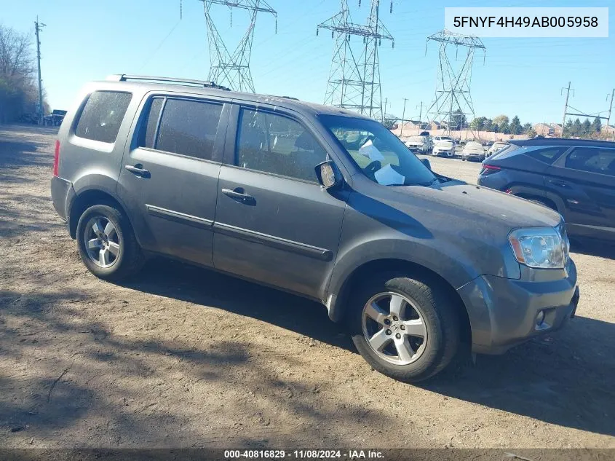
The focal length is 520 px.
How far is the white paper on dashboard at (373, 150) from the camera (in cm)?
443.0
